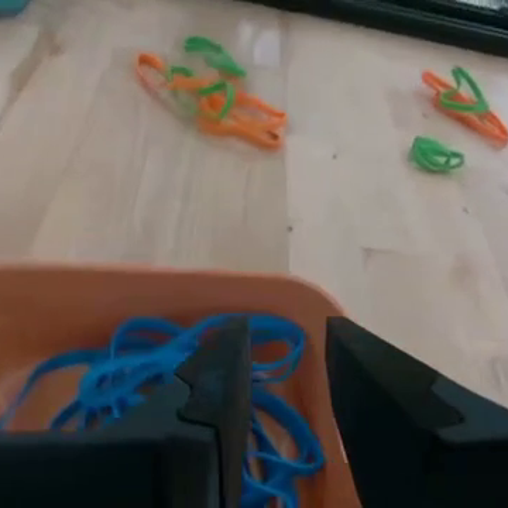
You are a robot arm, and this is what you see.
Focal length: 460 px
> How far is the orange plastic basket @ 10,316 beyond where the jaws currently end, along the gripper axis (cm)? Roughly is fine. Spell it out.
six centimetres
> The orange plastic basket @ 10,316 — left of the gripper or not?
yes
